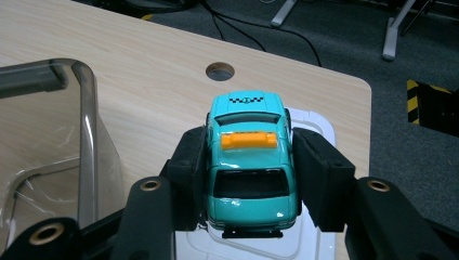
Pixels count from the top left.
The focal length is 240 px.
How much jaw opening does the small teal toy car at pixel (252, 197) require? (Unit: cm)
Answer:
3.1cm
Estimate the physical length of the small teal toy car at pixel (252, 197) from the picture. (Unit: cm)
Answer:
6.0cm
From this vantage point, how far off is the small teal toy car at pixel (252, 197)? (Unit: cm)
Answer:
8.4cm
